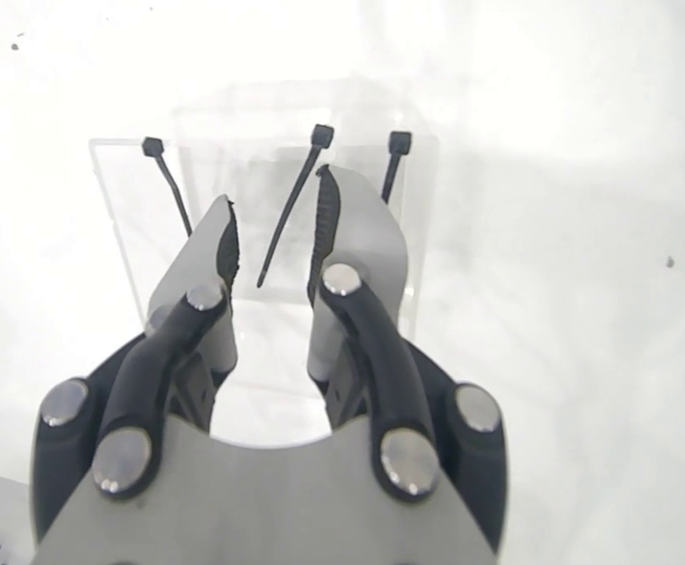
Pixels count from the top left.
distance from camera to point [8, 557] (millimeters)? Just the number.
3188
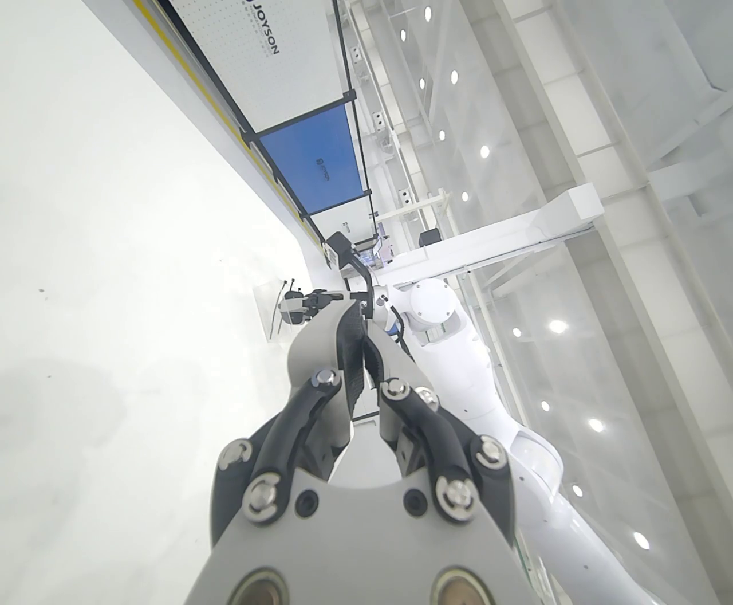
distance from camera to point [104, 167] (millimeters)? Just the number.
205
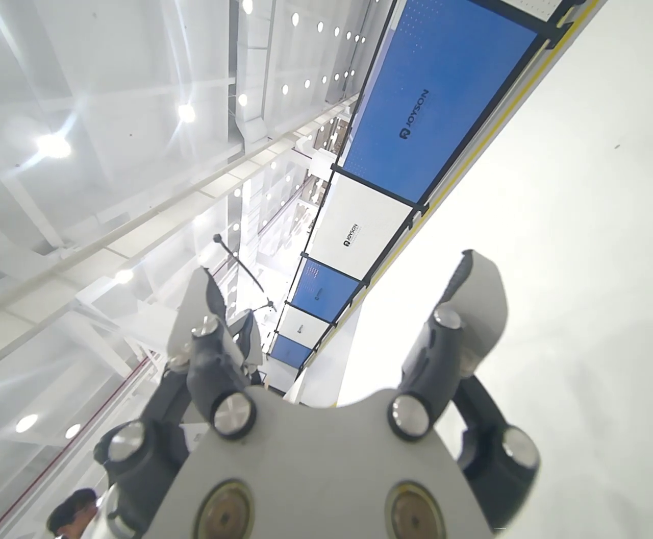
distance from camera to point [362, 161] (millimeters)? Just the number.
2396
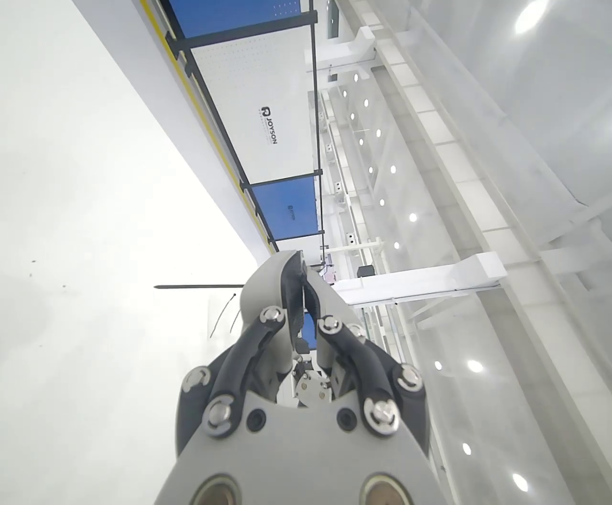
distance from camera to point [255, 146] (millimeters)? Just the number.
2020
